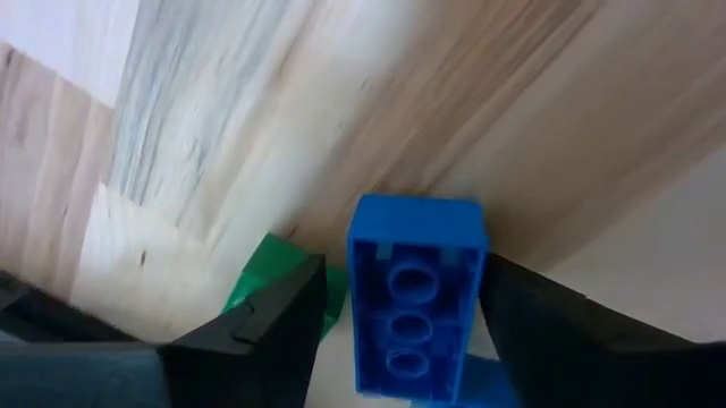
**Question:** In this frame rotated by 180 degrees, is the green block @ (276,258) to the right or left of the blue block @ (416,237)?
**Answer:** Right.

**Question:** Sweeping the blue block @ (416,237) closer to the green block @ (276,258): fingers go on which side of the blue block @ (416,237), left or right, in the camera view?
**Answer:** Right.

